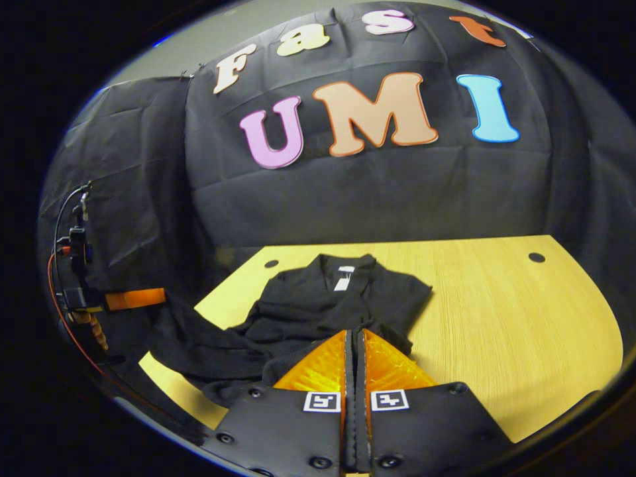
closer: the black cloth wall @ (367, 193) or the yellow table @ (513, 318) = yellow table
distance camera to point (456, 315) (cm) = 31.1
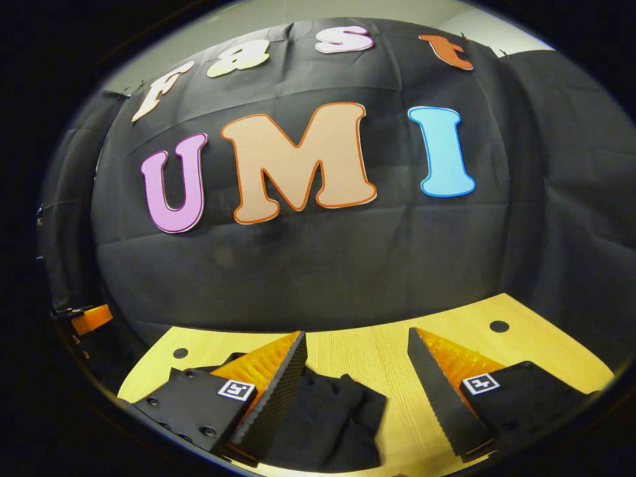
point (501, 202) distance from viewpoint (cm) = 45.1
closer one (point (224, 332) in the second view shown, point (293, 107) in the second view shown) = point (293, 107) in the second view shown
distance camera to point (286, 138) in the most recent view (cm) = 46.4
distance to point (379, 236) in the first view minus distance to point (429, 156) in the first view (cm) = 18.8
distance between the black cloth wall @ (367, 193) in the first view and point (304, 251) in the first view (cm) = 32.1
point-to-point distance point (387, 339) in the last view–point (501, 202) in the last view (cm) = 53.5
